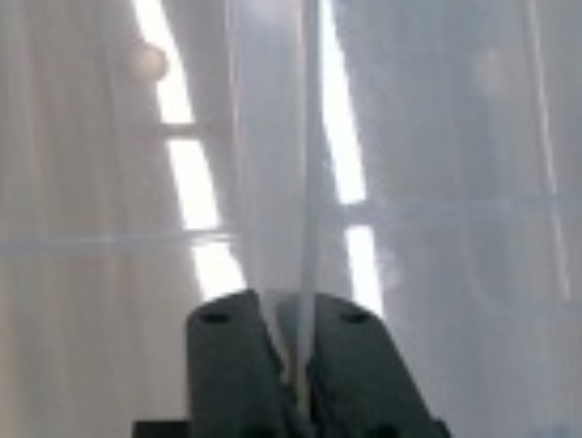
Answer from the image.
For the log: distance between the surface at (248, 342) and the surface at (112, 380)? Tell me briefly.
Looks like 19.7 centimetres.
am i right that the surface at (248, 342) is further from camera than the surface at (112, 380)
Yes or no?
No
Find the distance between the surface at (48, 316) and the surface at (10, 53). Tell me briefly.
About 8.2 centimetres, straight-line.
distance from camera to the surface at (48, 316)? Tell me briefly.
28.1 centimetres.
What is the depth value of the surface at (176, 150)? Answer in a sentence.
That's 30.6 centimetres.
